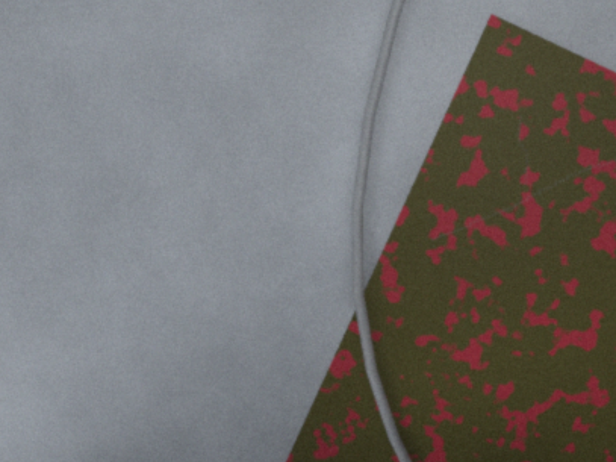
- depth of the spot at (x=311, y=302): 7.9 inches.
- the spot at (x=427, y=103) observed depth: 7.5 inches.
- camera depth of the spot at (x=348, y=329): 7.9 inches.
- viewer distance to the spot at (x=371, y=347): 7.8 inches.
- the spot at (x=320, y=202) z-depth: 7.7 inches.
